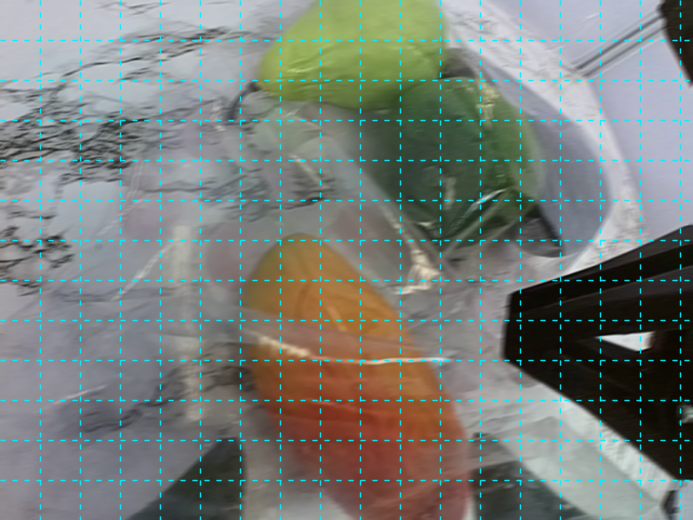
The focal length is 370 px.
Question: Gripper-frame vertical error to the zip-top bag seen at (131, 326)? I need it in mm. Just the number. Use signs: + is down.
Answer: -26

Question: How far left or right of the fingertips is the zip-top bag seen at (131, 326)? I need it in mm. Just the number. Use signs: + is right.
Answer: -74

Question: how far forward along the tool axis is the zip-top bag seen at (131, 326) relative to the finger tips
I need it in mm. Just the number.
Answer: 24

